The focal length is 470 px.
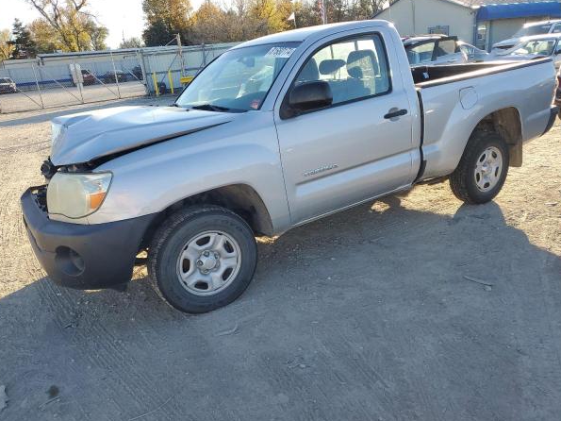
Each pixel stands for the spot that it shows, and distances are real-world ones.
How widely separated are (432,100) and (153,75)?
21368mm

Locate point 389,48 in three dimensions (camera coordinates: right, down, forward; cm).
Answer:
(97, -143, 416)

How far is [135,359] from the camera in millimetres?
3052

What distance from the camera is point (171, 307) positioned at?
142 inches

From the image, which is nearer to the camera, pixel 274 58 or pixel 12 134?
pixel 274 58

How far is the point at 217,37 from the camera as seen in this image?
4552cm

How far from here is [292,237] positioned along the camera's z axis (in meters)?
4.72

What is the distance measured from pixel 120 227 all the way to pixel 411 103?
8.78ft

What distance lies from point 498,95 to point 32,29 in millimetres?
73434

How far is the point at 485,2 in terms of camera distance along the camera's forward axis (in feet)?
116

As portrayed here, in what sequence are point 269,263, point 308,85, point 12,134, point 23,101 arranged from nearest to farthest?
point 308,85 < point 269,263 < point 12,134 < point 23,101

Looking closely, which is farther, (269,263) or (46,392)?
(269,263)

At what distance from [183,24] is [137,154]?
5523 centimetres

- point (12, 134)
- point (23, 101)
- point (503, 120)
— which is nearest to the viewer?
point (503, 120)

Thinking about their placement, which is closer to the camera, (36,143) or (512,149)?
(512,149)

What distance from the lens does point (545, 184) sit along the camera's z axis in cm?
562

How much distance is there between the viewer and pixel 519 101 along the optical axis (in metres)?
4.93

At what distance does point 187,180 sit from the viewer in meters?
3.12

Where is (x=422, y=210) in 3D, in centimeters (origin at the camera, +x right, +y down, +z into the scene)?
(158, 1, 520)

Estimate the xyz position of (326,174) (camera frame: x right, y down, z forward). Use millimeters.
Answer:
(373, -292, 3780)

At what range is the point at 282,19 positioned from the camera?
52.6m

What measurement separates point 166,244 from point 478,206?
354 cm

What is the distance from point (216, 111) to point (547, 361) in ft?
9.31
